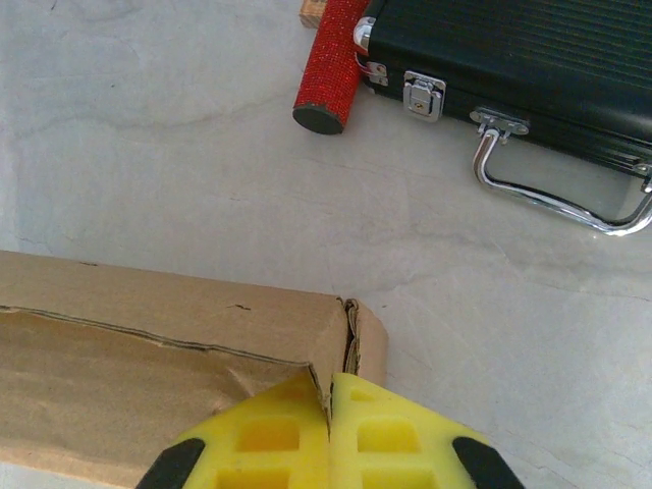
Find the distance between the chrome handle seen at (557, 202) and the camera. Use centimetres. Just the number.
24.3
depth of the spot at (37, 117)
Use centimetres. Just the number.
37.1
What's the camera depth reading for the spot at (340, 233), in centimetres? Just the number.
28.0
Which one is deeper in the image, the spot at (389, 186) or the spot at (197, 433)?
spot at (389, 186)
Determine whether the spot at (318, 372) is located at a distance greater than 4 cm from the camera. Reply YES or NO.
YES.
